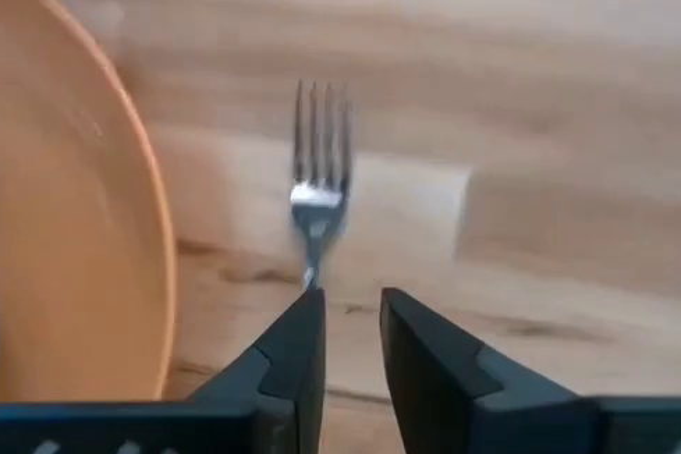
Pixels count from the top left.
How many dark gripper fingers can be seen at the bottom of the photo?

There are two gripper fingers.

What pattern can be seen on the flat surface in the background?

Wood grain

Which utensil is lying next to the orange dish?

A fork

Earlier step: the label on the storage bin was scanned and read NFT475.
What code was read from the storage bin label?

The storage bin label read NFT475.

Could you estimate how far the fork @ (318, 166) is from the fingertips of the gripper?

7.6 centimetres

